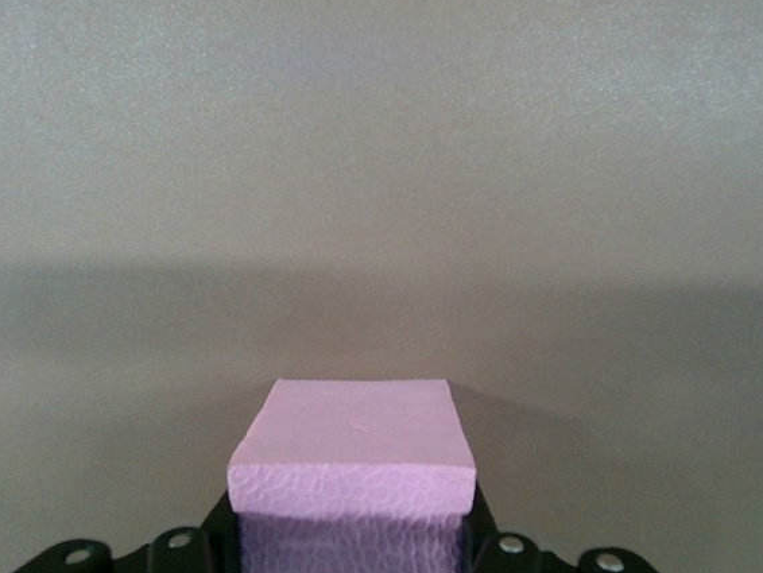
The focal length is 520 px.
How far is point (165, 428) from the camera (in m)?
0.18
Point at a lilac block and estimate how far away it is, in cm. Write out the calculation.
Location: (352, 475)
Edges: (232, 504), (471, 504)
Size in the image = 471 - 232 = 239 px
True size: about 5.5 cm
Depth = focal length * true size / size in the image = 520 * 5.5 / 239 = 12.0 cm
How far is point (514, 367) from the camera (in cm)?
17.5
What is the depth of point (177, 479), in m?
0.19
